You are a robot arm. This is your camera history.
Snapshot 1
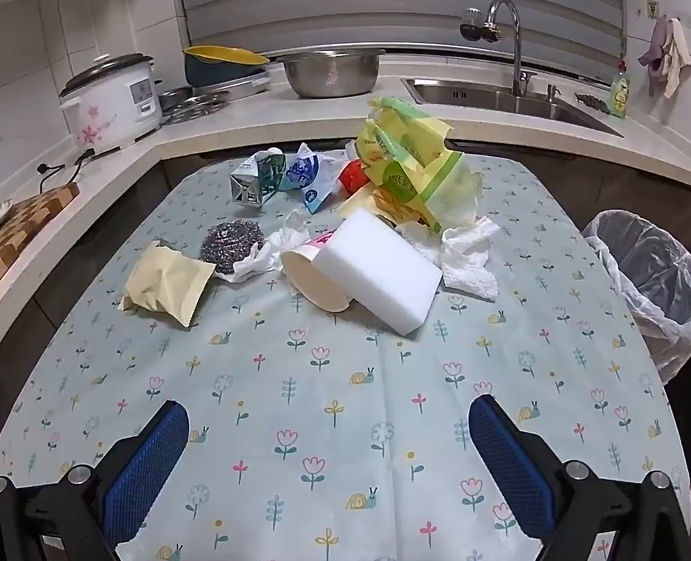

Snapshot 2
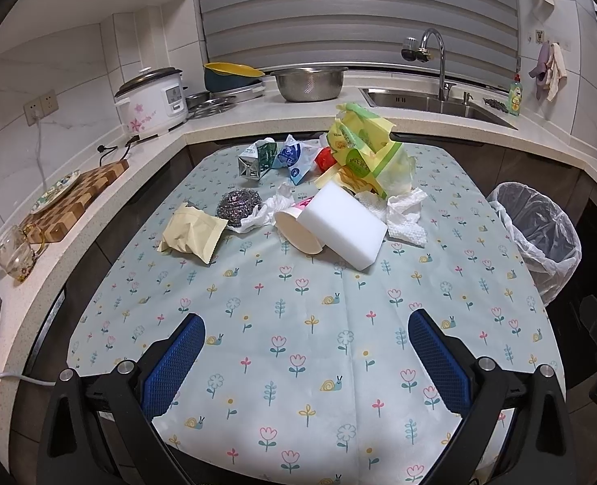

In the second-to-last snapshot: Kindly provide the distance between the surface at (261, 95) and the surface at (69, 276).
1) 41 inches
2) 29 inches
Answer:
2) 29 inches
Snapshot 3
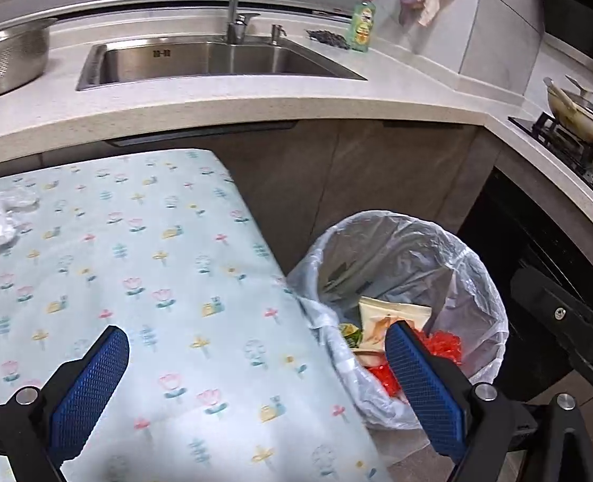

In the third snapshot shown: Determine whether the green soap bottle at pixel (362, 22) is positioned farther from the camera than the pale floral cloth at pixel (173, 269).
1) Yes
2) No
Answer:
1) Yes
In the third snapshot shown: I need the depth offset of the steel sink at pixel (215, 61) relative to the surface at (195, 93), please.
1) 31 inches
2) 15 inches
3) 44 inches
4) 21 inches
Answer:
2) 15 inches
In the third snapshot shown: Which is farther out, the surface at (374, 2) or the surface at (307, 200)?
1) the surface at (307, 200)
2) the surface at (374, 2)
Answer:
2) the surface at (374, 2)
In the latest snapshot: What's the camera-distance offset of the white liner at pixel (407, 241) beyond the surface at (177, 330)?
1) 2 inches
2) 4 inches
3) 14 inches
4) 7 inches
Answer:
4) 7 inches
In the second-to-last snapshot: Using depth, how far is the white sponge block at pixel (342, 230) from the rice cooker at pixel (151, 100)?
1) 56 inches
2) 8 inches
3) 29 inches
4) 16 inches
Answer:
3) 29 inches
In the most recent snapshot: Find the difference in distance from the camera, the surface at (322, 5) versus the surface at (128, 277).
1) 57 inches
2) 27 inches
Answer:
2) 27 inches
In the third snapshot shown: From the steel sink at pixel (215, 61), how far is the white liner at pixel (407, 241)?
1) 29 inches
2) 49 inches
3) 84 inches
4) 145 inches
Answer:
1) 29 inches
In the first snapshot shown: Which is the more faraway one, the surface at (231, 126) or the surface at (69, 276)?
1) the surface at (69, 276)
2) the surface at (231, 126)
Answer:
2) the surface at (231, 126)
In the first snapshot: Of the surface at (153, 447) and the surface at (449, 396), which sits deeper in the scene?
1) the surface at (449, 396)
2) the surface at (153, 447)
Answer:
1) the surface at (449, 396)
